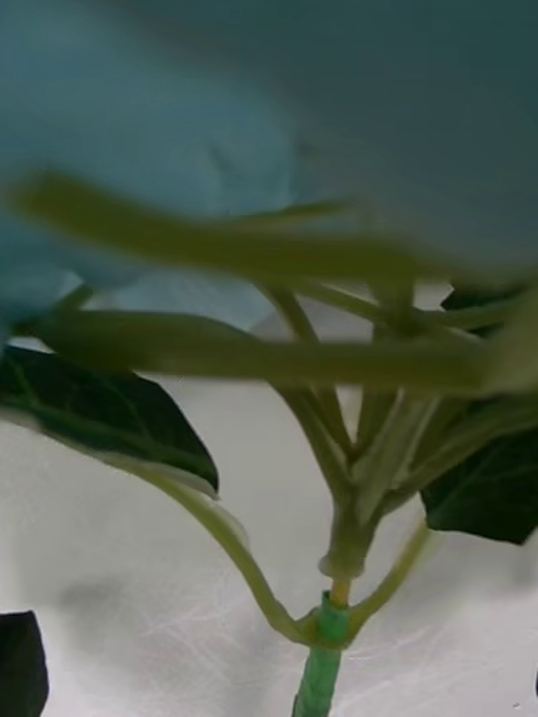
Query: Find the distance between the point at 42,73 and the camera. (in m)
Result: ~0.092 m
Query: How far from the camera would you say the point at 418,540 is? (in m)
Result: ~0.116 m
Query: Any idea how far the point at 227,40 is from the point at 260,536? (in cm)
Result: ~9.3 cm
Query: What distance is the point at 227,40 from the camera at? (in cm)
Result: ~9.1 cm
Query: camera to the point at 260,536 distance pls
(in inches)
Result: ~4.6 in
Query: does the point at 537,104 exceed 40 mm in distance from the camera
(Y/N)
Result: Y
